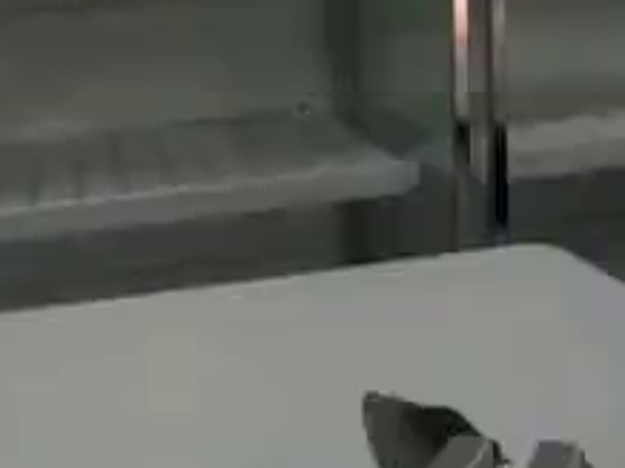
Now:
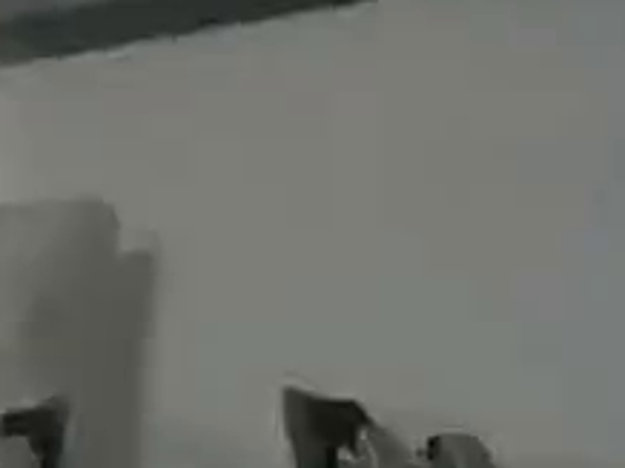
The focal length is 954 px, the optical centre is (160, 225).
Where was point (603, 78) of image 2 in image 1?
[281, 402]
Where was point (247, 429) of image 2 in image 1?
out of view
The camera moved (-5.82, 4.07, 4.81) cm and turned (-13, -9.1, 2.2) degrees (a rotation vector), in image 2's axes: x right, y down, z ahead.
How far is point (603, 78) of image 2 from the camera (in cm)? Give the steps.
Same point in image 1: (281, 402)
Lens distortion: small
Corrected for the turn = (281, 402) rotated by (13, 9.1, -2.2) degrees = (440, 178)
Parallax in x = 440 − 603 = -163 px
Pixels from centre = 440 − 160 = 280 px
Depth = (focal length × move right − pixels from centre × move ahead) / parallax = (954 × (-5.82) − 280 × 4.81) / (-163) = (-5552.28 − 1346.8) / (-163) = -6899.08 / (-163) = 42.3 cm
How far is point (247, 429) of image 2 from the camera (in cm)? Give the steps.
Same point in image 1: out of view, so can't triangulate
Estimated depth ≈ 25.9 cm
